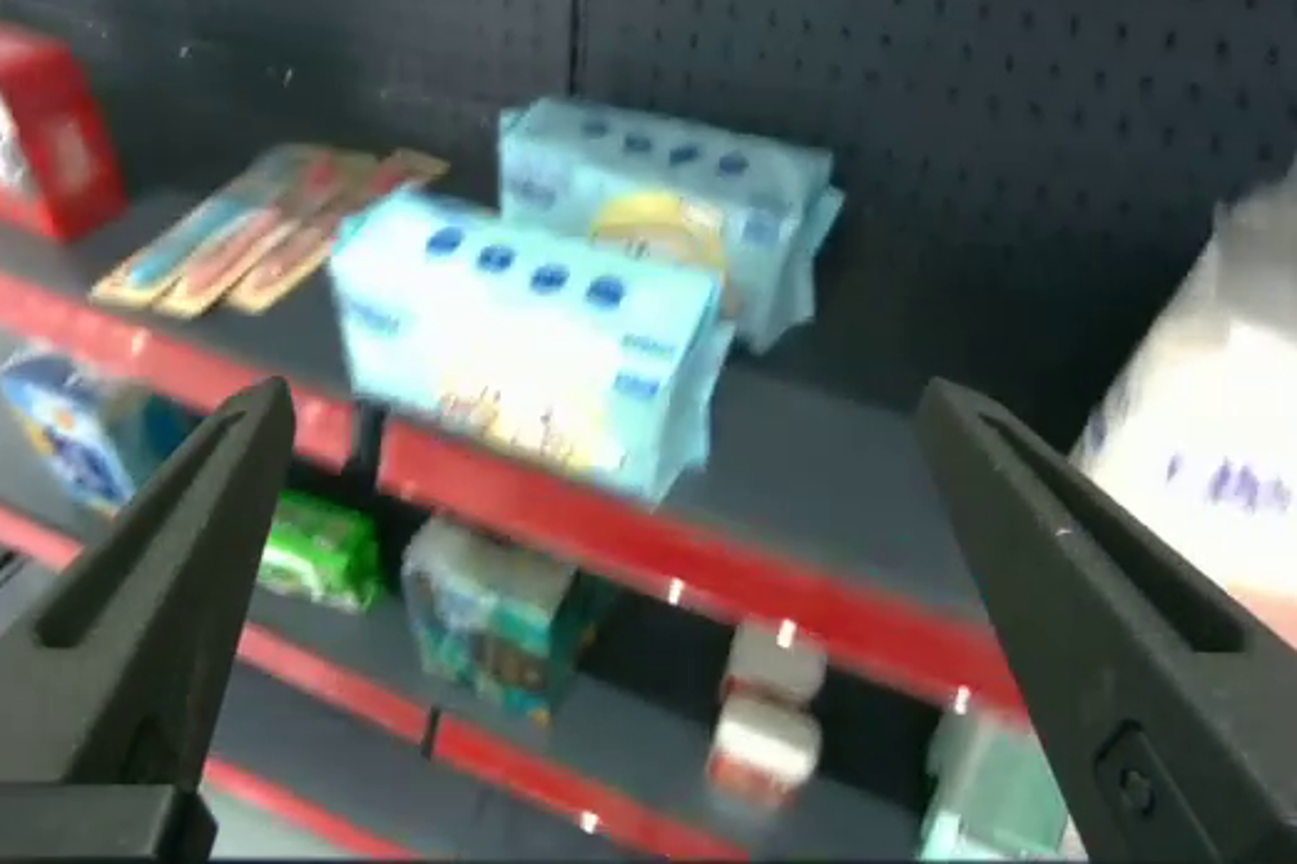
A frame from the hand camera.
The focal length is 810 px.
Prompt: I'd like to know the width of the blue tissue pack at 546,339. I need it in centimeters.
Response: About 11.9cm

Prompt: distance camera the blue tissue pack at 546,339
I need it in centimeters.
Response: About 39.8cm

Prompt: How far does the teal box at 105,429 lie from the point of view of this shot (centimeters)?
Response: About 76.0cm

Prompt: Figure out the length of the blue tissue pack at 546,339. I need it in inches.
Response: About 8.2in

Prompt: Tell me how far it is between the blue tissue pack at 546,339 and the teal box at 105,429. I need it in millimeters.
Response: About 551mm

